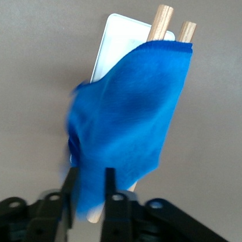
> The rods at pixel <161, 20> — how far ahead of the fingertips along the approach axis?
Roughly 54 millimeters.
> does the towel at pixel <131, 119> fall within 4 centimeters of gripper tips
No.
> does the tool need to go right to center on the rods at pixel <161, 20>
Yes.
